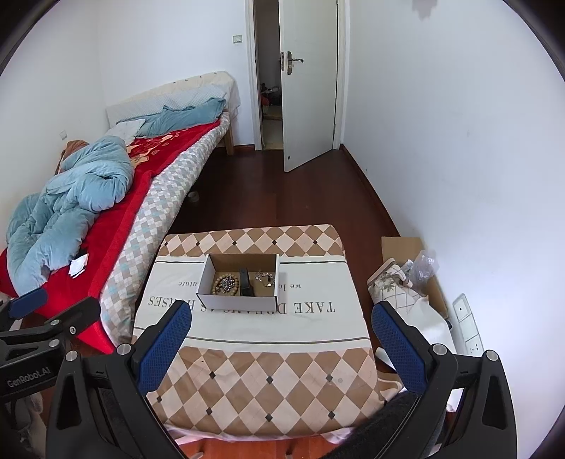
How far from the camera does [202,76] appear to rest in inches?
61.87

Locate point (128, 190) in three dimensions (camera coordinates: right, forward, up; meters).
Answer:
(-0.712, 0.819, 0.230)

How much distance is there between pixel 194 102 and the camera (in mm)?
1705

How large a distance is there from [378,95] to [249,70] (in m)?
1.23

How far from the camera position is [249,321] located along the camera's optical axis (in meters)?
0.47

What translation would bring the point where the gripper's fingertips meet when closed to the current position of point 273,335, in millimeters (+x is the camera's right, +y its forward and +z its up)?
(-17, 318, -174)

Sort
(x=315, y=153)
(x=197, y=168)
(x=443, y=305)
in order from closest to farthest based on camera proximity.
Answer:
(x=443, y=305)
(x=197, y=168)
(x=315, y=153)

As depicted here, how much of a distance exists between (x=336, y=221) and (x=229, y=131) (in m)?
1.49

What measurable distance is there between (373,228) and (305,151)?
39.77 inches

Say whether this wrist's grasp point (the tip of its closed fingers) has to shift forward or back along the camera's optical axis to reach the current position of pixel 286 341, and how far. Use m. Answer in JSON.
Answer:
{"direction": "forward", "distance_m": 0.308}

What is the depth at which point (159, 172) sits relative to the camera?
956mm

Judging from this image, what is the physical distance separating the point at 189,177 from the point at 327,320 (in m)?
0.96

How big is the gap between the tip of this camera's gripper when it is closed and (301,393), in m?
0.35

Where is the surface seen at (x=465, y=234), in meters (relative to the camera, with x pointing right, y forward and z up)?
(0.707, 0.610, 0.019)

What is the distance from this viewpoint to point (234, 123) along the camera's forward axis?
6.630ft

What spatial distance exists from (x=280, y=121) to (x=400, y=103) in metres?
2.59

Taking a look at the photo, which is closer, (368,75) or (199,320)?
(199,320)

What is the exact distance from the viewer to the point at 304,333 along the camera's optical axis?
1.470 ft

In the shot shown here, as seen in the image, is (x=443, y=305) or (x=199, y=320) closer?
(x=199, y=320)

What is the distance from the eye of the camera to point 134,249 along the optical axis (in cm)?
62.2

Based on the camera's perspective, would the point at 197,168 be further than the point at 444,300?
Yes

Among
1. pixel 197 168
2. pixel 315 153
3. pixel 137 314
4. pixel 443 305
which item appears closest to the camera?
pixel 137 314

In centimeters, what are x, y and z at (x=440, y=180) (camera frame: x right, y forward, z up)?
(70.1, 74.2, 25.9)

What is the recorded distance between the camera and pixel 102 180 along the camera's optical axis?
0.67 m

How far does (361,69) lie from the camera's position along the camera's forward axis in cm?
130.0

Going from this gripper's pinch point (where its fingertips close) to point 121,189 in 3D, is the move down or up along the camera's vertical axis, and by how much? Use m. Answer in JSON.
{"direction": "up", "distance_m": 0.246}

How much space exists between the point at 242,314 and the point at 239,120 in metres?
2.11
